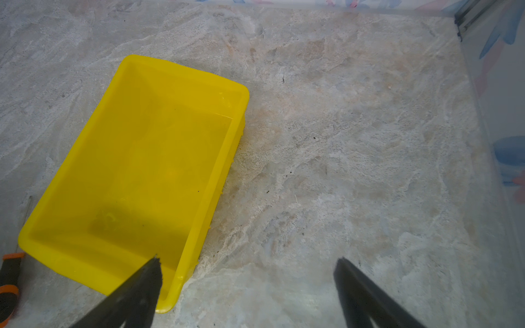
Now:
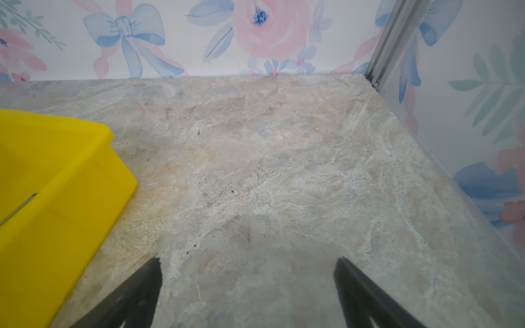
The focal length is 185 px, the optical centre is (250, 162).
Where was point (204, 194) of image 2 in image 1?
[293, 137]
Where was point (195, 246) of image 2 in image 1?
[291, 172]
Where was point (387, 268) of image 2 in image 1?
[414, 201]
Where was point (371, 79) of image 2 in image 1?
[460, 24]
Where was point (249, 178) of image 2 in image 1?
[327, 129]
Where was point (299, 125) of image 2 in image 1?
[373, 81]
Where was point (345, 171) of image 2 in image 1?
[404, 131]
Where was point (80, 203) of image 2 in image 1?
[235, 141]
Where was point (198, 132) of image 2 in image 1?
[283, 79]
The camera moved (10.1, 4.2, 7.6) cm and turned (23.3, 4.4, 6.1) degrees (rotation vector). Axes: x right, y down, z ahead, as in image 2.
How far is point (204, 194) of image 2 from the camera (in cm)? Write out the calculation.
Same point in image 1: (293, 137)
Lens distortion: small
Without the rotation = (293, 137) rotated by (-23.3, -4.4, -6.1) degrees = (280, 210)
Shift in x = 280 - 204 = 76 px
Pixels from centre = 280 - 250 = 30 px
Depth = (focal length * move right - pixels from centre * move ahead) / shift = (185 * 10.1 - 30 * 7.6) / 76 = (1868.5 - 228) / 76 = 1640.5 / 76 = 21.6 cm
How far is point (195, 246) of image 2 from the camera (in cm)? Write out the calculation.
Same point in image 1: (291, 172)
Lens distortion: small, but non-square pixels can throw off triangulation
Depth ≈ 17.8 cm
